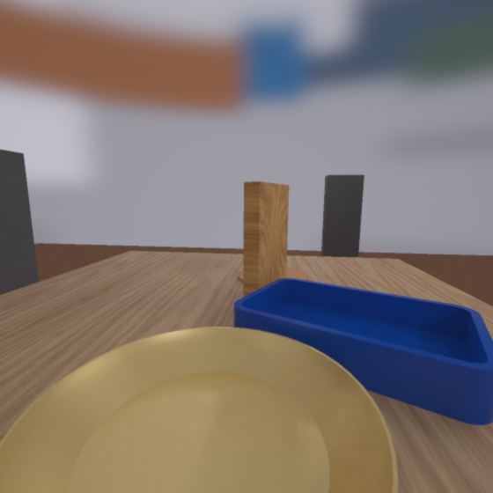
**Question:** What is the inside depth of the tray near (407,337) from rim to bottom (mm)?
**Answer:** 23

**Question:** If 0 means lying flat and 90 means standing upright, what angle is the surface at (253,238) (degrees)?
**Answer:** 90

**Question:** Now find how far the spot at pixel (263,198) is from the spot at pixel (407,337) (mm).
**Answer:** 154

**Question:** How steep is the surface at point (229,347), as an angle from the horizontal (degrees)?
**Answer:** 44

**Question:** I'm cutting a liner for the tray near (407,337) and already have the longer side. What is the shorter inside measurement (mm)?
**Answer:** 85

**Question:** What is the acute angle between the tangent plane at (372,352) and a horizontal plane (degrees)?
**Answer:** 90

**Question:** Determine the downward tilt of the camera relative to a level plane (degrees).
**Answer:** 9

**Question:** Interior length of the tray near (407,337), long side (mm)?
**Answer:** 142

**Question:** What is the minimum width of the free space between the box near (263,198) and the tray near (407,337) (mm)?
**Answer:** 5

